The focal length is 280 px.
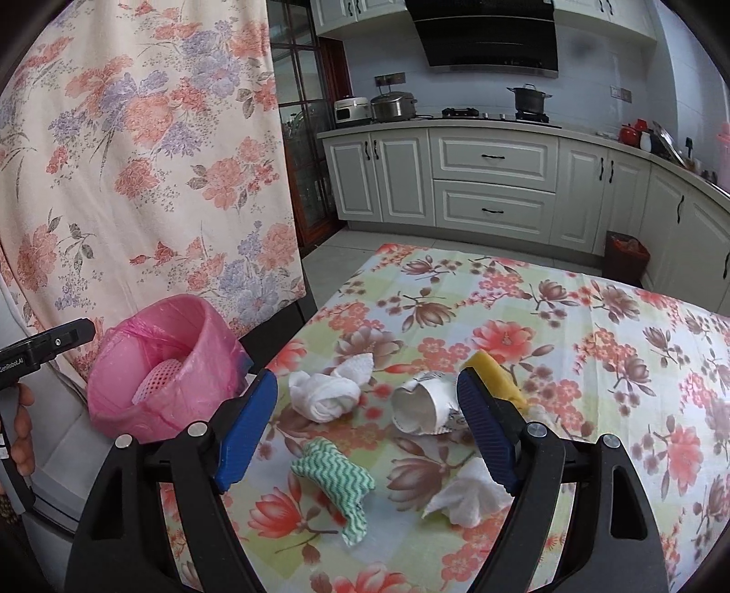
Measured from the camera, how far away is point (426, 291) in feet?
1.322

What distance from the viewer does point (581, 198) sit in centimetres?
112.7

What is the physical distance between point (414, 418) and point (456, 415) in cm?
3.5

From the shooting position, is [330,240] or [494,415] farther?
[330,240]

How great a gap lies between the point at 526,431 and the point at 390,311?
314 mm

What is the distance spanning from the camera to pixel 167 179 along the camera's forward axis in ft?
1.276

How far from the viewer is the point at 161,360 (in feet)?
1.315

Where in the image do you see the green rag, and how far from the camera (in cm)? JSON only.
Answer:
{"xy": [336, 484], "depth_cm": 18.1}

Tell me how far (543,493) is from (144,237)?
0.585 m

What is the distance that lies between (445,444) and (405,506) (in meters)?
0.068

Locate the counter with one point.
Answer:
(616, 365)

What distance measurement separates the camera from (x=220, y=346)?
1.046ft

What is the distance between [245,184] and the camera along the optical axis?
0.555 m

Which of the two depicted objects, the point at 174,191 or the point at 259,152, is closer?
the point at 174,191

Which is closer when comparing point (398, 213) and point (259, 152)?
point (259, 152)

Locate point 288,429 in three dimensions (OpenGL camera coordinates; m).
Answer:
(-0.081, -0.132, -0.262)

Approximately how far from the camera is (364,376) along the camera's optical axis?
10.90 inches

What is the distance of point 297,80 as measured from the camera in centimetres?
157.9

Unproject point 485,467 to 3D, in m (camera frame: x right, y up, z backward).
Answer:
(0.084, -0.117, -0.162)
